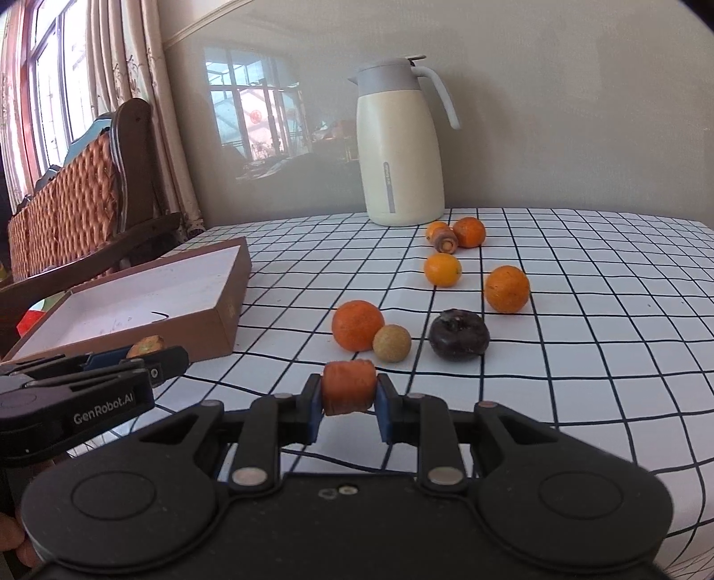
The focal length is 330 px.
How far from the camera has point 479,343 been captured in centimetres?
21.2

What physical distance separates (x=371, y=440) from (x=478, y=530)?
143mm

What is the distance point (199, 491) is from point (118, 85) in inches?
40.84

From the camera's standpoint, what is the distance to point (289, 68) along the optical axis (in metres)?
0.562

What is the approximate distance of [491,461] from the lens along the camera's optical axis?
0.225 ft

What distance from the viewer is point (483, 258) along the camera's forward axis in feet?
1.208

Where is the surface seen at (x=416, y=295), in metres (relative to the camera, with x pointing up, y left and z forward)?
(0.007, -0.064, 0.318)

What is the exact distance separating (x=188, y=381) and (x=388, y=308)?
0.188 meters

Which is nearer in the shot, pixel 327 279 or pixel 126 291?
pixel 327 279

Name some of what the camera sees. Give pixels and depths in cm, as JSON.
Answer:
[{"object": "tan longan", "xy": [392, 342], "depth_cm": 22.6}, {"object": "dark fruit", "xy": [458, 335], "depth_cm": 21.6}]

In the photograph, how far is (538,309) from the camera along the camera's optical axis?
10.19 inches

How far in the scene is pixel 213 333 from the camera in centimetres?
26.3

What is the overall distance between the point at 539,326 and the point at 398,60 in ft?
1.389

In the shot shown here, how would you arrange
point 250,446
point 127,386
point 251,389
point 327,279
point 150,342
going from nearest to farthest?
point 250,446
point 127,386
point 150,342
point 251,389
point 327,279

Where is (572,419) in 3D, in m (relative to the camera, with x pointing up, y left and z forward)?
(-0.068, -0.130, 0.154)

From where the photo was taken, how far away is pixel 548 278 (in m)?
0.301

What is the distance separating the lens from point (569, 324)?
0.762 ft
